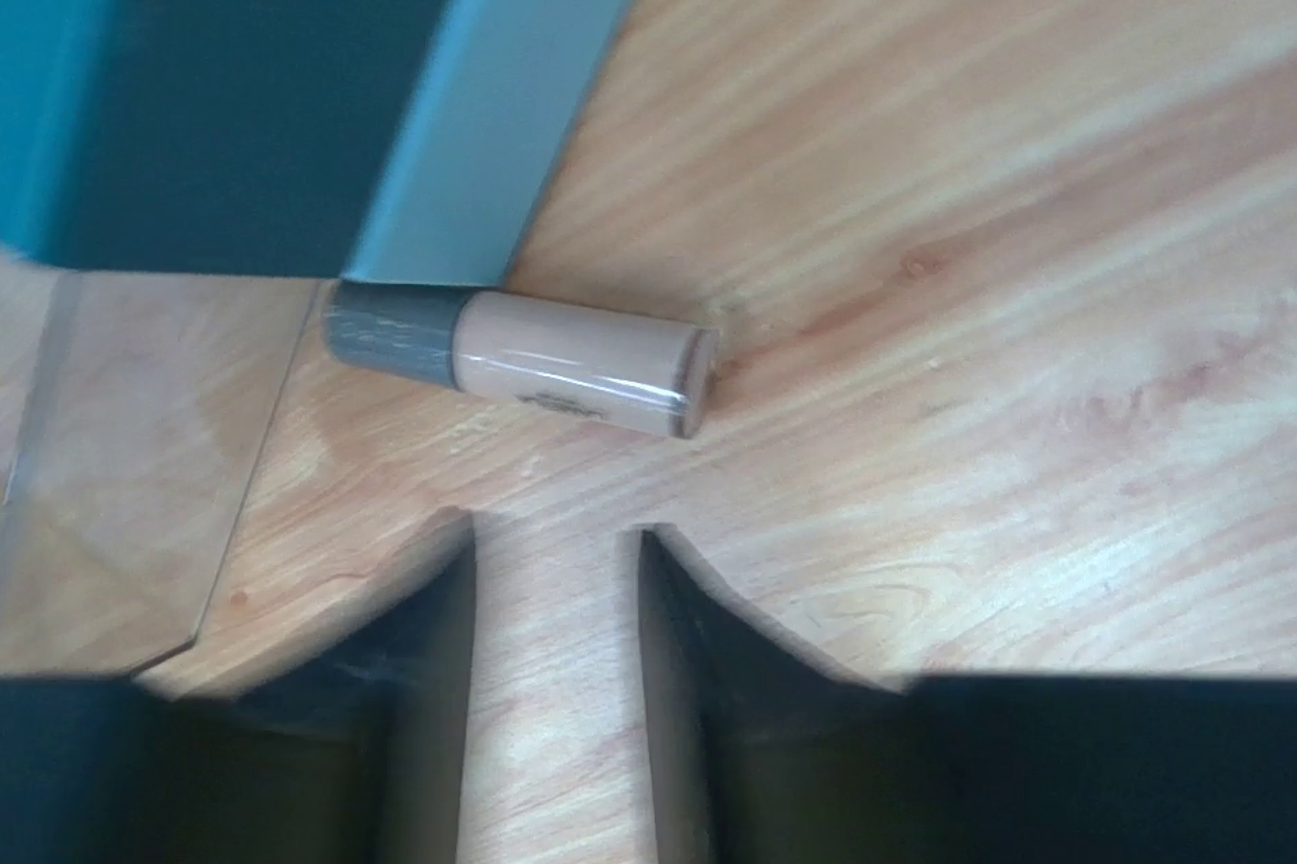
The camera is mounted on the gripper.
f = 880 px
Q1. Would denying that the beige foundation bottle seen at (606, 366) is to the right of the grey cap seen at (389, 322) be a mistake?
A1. yes

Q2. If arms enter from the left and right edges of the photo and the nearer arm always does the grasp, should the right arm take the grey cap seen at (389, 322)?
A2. no

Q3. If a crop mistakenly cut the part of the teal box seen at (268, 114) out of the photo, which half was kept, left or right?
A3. right

